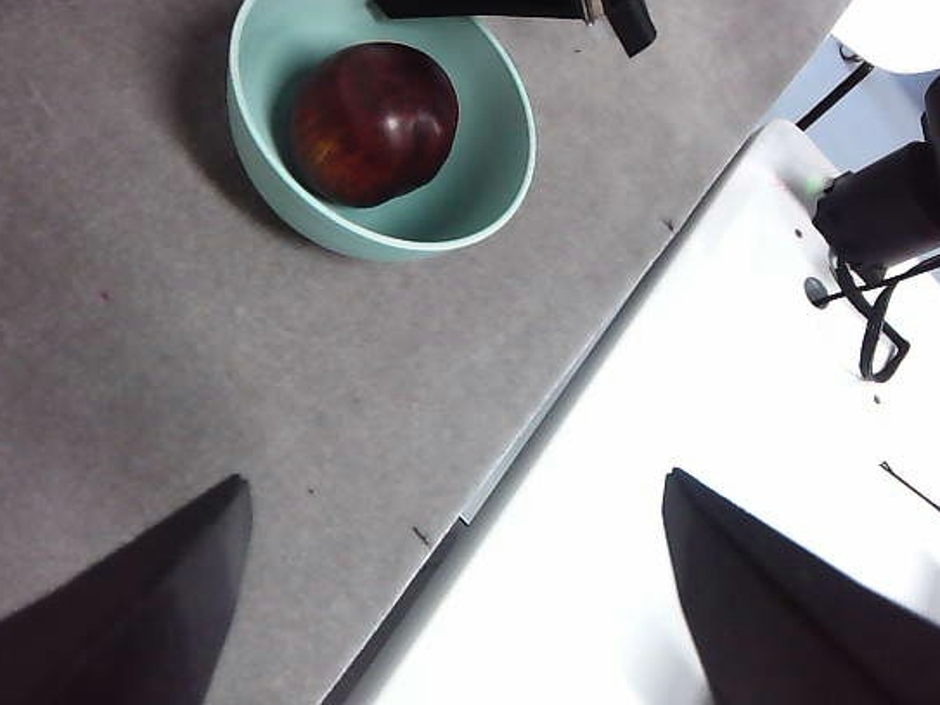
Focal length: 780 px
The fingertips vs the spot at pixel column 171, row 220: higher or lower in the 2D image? Lower
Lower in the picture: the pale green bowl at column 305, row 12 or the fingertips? The fingertips
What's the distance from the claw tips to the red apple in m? Roughly 0.18 m
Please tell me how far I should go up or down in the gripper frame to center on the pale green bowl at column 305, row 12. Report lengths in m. Up: 0.07 m
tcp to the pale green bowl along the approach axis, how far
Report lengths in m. Roughly 0.22 m
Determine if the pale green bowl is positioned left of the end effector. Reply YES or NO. YES
